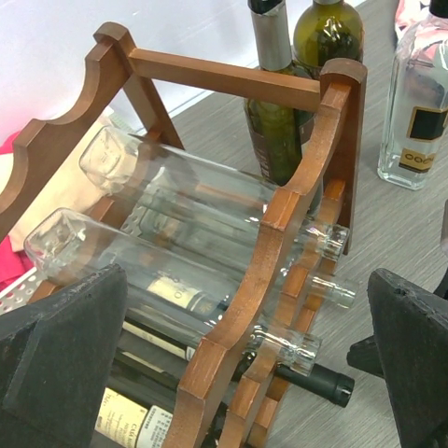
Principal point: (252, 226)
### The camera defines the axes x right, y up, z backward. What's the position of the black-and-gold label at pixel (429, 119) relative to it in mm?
(181, 110, -409)

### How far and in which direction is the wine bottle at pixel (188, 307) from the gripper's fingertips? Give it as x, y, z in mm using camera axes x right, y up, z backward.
(-48, -45, -164)

